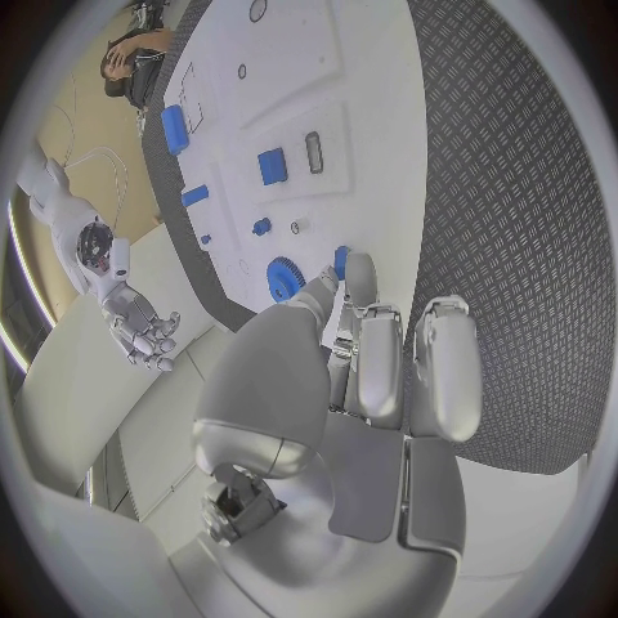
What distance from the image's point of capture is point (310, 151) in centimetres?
10.7

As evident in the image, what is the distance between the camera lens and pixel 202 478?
0.698 metres

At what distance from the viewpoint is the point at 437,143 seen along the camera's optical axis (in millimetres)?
70

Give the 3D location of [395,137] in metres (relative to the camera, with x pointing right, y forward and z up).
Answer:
(0.050, 0.078, 0.084)

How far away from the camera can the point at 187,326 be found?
135.9cm

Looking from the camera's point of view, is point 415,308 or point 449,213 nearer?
point 449,213

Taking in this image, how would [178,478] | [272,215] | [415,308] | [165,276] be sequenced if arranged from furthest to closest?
1. [165,276]
2. [178,478]
3. [272,215]
4. [415,308]

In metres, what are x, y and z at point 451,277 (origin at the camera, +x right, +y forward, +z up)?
(0.104, 0.105, 0.020)

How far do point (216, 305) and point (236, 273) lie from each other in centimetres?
24.8

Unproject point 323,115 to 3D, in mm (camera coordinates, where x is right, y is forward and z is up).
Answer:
(8, 90, 106)

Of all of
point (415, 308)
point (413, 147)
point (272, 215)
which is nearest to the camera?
point (413, 147)

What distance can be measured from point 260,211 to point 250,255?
7.1 centimetres

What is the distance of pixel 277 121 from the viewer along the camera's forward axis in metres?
0.108

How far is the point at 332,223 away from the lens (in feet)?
0.456

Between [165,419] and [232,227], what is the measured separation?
4.519 feet

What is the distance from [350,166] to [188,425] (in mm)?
1384

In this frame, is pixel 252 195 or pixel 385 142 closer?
pixel 385 142

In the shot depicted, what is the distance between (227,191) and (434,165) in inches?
8.75

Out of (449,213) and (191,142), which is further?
(191,142)

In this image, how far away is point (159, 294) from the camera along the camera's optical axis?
1.044 m

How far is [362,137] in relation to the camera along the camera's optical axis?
89 millimetres

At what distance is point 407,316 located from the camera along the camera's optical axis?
0.469 ft

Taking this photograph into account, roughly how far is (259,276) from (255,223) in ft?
0.286
